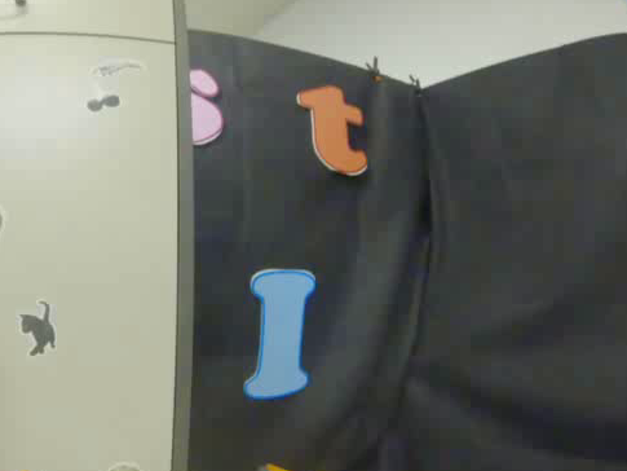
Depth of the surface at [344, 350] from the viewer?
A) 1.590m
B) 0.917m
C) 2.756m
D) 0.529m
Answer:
B)
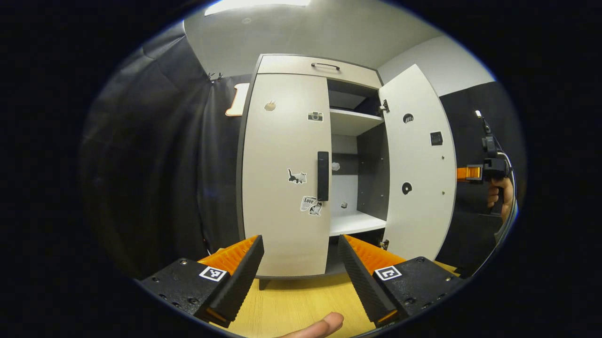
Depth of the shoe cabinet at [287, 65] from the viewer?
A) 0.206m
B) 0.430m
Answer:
B)
